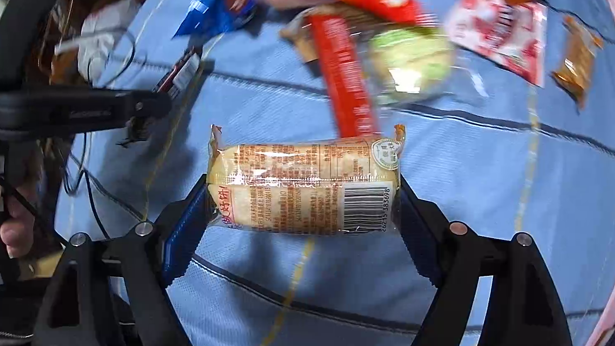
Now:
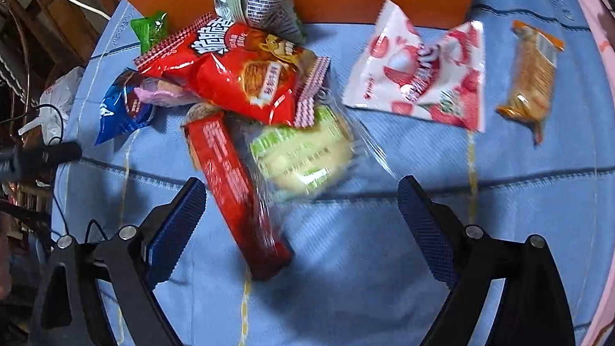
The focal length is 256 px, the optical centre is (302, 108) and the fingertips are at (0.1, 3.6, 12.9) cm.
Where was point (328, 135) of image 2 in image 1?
[441, 45]
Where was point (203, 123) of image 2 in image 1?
[325, 17]
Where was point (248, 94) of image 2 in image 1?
out of view
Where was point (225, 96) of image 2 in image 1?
out of view
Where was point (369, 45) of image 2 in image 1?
out of view
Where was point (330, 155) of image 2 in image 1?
[441, 59]
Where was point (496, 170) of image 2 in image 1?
[550, 121]
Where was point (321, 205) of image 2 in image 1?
[417, 114]
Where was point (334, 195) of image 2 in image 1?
[429, 107]
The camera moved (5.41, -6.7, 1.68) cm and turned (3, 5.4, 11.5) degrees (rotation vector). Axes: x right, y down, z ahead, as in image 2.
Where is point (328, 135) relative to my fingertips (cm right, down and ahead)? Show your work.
Same point in image 1: (441, 45)
Lens distortion: too large to triangulate
Estimated depth ≈ 14.7 cm
Right of the camera = (x - centre x) * depth / focal length = (328 - 302) * 14.7 / 256 = 1.5 cm
Down from the camera = (y - centre y) * depth / focal length = (135 - 108) * 14.7 / 256 = 1.6 cm
Offset = (right, down, depth) - fingertips = (1.5, 1.6, 14.7) - (0.1, 3.6, 12.9) = (1.4, -2.0, 1.8) cm
Between the fingers? no
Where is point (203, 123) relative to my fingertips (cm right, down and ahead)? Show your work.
Same point in image 1: (325, 17)
Lens distortion: small
Corrected for the turn = (325, 17) rotated by (-3, -5.4, -11.5) degrees = (284, 32)
Parallax in y = 32 - 123 = -91 px
Pixels from centre = 32 - 108 = -76 px
Depth = (focal length * move down - pixels from centre * move ahead) / parallax = (256 * (-6.7) - (-76) * 1.68) / (-91) = (-1715.2 - (-127.68)) / (-91) = -1587.52 / (-91) = 17.4 cm
Right of the camera ≈ -7.2 cm
Down from the camera ≈ 1.1 cm
Offset = (right, down, depth) - fingertips = (-7.2, 1.1, 17.4) - (0.1, 3.6, 12.9) = (-7.3, -2.5, 4.5) cm
Between the fingers? no
